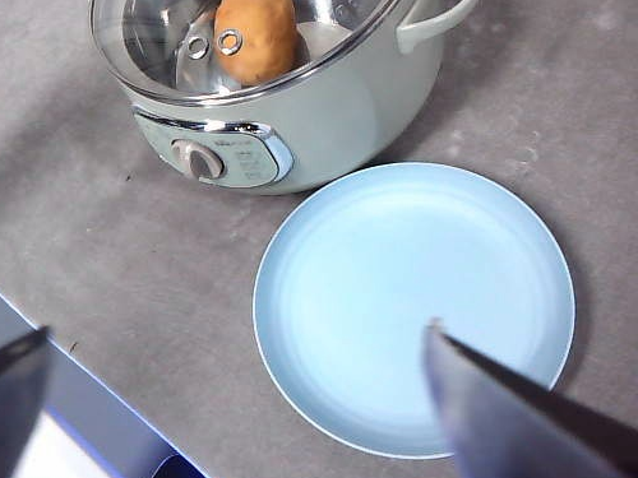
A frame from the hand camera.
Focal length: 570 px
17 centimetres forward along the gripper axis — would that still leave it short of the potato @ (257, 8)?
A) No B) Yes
B
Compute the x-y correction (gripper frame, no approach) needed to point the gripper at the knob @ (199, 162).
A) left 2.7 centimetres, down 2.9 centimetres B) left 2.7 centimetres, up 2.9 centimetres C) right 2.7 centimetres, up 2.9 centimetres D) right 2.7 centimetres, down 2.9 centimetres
A
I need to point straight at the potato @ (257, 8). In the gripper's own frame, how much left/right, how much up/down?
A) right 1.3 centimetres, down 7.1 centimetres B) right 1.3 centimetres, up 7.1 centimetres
B
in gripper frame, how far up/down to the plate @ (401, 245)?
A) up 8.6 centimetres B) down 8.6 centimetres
B
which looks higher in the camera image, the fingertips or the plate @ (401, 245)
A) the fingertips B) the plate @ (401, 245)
B
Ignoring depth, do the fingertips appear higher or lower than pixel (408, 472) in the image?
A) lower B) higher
B
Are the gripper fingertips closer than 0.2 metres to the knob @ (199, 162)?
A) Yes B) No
B
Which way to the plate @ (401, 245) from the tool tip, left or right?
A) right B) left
A
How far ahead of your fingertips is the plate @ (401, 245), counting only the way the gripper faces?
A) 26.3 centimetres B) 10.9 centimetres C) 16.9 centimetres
A
